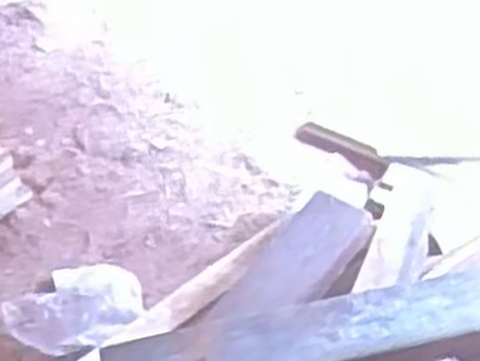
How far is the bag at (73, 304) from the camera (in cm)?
157.8
